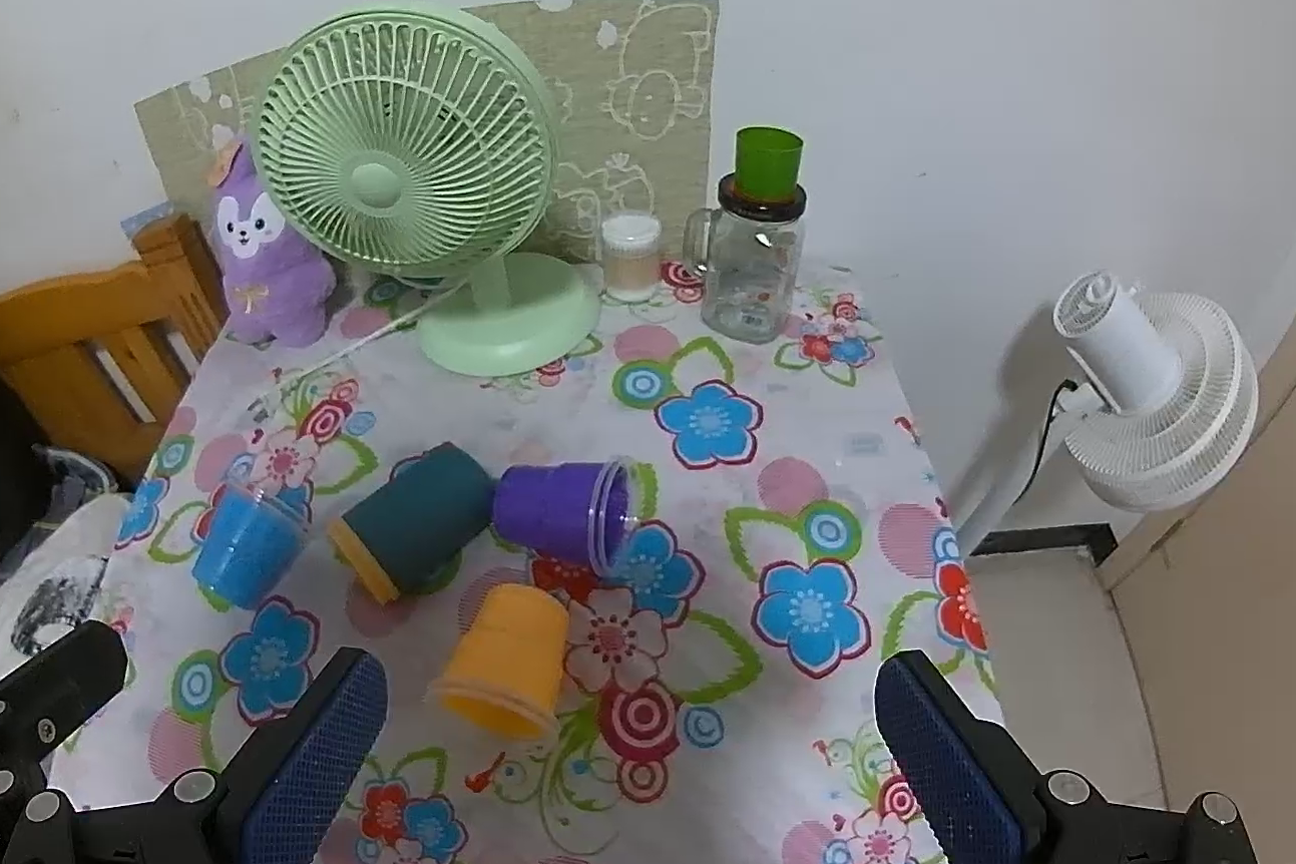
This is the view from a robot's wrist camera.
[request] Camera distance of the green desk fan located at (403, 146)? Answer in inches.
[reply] 12.6
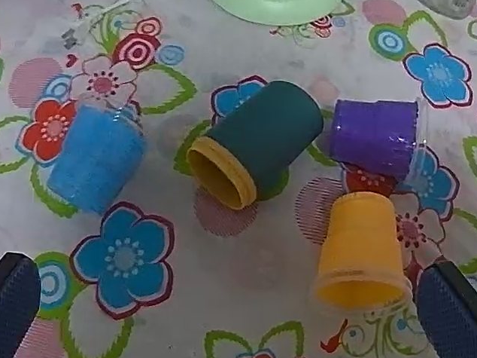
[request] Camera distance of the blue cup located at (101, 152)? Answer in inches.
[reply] 14.1
